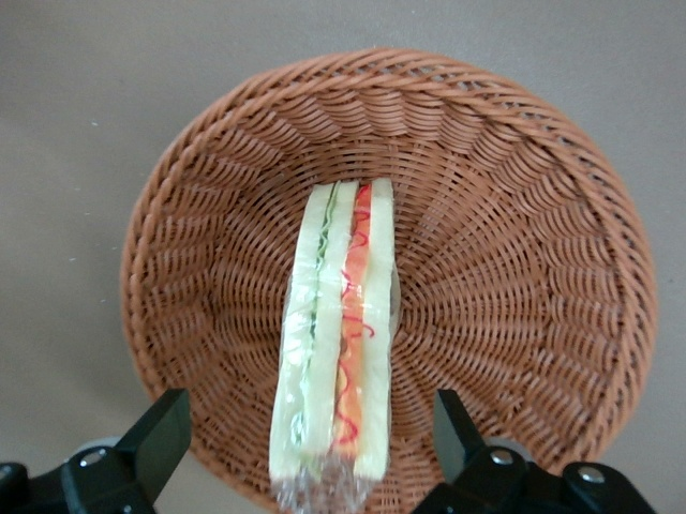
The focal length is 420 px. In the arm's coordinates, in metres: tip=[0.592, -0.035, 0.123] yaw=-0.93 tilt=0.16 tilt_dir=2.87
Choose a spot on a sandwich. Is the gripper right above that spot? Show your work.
Sandwich: at (333, 343)
Going straight down, the gripper lands at: (319, 382)
Error right in the image ≈ 0.005 m
Error up in the image ≈ 0.013 m
Image right, in the arm's axes = (cos(yaw), sin(yaw)) = (cos(-0.93), sin(-0.93)) = (0.598, -0.802)
Image up, in the arm's axes = (-sin(yaw), cos(yaw)) = (0.802, 0.598)
Move = error right × image right + error up × image up = 0.005 × (0.598, -0.802) + 0.013 × (0.802, 0.598) = (0.013, 0.004) m
Target = tip + move = (0.592, -0.035) + (0.013, 0.004) = (0.605, -0.031) m
Distance to move = √(0.013² + 0.004²) = 0.014 m
Lined up (within 0.02 m)? 0.014 < 0.02, so yes
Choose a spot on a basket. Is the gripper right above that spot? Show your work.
Basket: at (515, 245)
Going straight down, the gripper lands at: (319, 382)
Error right in the image ≈ 0.102 m
Error up in the image ≈ 0.038 m
Image right, in the arm's axes = (cos(yaw), sin(yaw)) = (cos(-0.93), sin(-0.93)) = (0.598, -0.802)
Image up, in the arm's axes = (-sin(yaw), cos(yaw)) = (0.802, 0.598)
Move = error right × image right + error up × image up = 0.102 × (0.598, -0.802) + 0.038 × (0.802, 0.598) = (0.091, -0.059) m
Target = tip + move = (0.592, -0.035) + (0.091, -0.059) = (0.683, -0.094) m
Distance to move = √(0.091² + (-0.059)²) = 0.108 m
Lined up (within 0.02 m)? 0.108 ≥ 0.02, so no
